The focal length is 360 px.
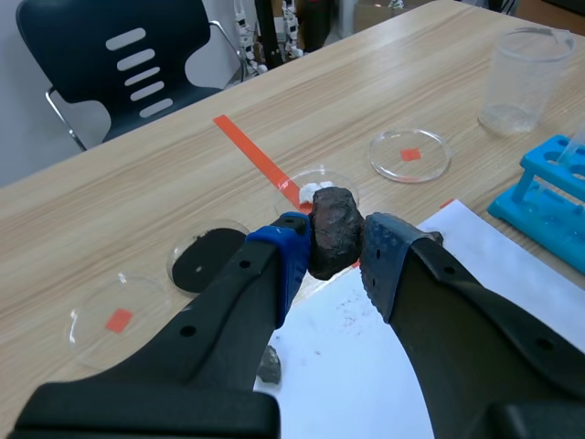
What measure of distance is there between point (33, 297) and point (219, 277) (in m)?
0.336

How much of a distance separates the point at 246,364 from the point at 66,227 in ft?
1.248

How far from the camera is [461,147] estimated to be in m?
0.405

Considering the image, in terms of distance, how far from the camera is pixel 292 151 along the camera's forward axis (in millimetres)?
434

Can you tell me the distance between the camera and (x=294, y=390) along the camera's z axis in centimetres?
25.9

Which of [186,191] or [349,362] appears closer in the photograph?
[349,362]

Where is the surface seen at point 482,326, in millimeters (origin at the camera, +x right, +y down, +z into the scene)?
(41, 22, 79)

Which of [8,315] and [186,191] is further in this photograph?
[186,191]

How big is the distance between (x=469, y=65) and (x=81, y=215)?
553 millimetres

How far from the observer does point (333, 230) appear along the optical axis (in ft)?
0.437

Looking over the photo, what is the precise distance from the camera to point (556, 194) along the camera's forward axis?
32.8 cm

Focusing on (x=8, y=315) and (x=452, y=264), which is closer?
(x=452, y=264)

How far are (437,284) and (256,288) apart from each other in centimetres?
4.8

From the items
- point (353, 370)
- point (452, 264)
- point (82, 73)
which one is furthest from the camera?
point (82, 73)

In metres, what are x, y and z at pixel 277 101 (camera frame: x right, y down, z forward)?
(-0.026, -0.177, 0.509)

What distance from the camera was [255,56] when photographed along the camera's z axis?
178.6 centimetres

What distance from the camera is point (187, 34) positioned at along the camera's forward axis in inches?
37.65

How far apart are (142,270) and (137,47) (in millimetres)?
797

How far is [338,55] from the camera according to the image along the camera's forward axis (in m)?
0.578

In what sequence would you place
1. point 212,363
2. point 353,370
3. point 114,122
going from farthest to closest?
point 114,122 > point 353,370 > point 212,363

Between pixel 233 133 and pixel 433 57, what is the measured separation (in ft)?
1.079

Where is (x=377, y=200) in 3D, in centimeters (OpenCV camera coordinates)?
(8.3, -2.6, 36.8)

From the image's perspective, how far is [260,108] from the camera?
50.2cm
